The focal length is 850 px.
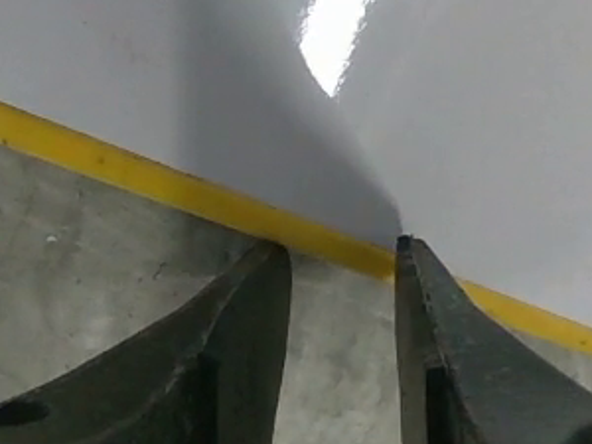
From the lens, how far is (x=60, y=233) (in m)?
0.140

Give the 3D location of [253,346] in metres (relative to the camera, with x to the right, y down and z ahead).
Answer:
(-0.005, 0.016, 0.117)

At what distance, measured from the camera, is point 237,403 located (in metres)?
0.102

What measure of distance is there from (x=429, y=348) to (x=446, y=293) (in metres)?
0.019

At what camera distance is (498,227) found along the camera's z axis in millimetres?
159

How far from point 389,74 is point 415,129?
1.2 cm

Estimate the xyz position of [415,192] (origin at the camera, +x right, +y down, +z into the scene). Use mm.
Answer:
(21, -5, 151)

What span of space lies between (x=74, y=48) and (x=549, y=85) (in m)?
0.079

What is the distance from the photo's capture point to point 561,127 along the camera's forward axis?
15.1 cm

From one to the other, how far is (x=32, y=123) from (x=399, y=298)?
0.060 m

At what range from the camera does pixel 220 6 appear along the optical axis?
12.5 cm

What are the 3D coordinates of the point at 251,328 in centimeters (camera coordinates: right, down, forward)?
(-0.6, 1.4, 11.5)

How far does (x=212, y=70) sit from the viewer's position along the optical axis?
0.426 feet

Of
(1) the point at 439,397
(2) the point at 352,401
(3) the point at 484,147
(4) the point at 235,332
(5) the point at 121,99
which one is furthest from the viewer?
(2) the point at 352,401

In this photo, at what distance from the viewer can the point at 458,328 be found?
0.326 ft

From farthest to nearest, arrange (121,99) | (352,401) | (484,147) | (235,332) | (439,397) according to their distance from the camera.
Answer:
(352,401) → (484,147) → (121,99) → (235,332) → (439,397)

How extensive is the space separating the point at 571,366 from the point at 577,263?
3.0cm

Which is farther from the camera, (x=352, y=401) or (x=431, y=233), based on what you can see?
(x=352, y=401)

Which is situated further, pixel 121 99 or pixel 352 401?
pixel 352 401

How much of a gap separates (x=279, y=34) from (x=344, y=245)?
1.68 inches

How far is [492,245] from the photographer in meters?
0.161

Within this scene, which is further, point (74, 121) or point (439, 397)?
point (74, 121)

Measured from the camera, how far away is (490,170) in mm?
152
